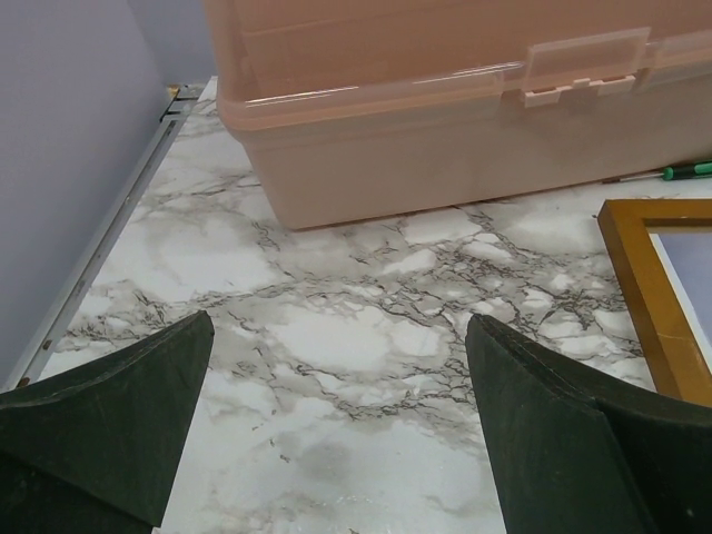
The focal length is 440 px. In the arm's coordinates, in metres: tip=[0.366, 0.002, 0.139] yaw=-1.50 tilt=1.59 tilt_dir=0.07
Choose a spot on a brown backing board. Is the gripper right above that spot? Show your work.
Brown backing board: pixel (681, 373)
Where the gripper would land: (363, 449)
Gap right in the picture ≈ 0.173 m
Gap up in the picture ≈ 0.028 m
Picture right, in the arm's axes = (cos(yaw), sin(yaw)) = (cos(-1.50), sin(-1.50)) = (0.071, -0.997)
Picture up, in the arm's axes = (-sin(yaw), cos(yaw)) = (0.997, 0.071)
Move = gap right × picture right + gap up × picture up = 0.173 × (0.071, -0.997) + 0.028 × (0.997, 0.071) = (0.040, -0.170) m
Target = tip + move = (0.366, 0.002) + (0.040, -0.170) = (0.406, -0.168) m
Length of the move = √(0.040² + (-0.170)²) = 0.175 m
Lined up (within 0.02 m)? 0.175 ≥ 0.02, so no
